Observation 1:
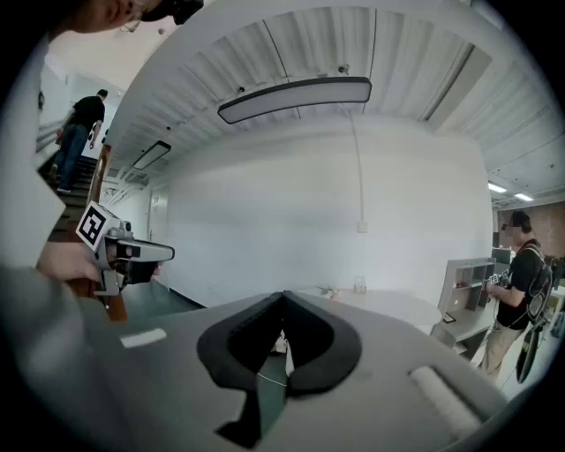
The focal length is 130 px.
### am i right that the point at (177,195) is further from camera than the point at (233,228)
Yes

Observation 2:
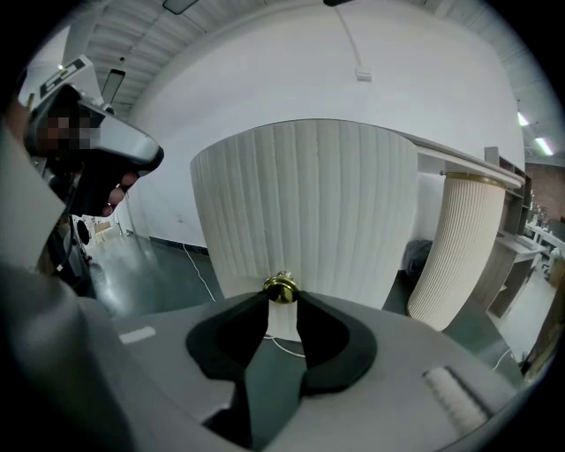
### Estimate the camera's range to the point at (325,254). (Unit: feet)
Maybe 0.3 ft.

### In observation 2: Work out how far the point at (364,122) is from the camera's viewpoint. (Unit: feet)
Its depth is about 1.9 ft.

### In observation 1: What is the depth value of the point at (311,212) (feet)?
I'd say 4.0 ft.

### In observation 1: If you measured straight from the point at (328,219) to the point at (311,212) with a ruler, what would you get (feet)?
0.5 ft

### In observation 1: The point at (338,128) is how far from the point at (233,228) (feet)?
It comes to 5.2 ft.

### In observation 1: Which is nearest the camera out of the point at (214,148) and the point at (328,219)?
The point at (328,219) is closest.

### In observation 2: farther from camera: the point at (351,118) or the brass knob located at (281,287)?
The more distant is the point at (351,118).

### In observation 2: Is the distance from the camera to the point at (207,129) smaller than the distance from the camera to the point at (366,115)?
No

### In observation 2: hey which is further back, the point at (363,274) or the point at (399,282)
Looks like the point at (399,282).

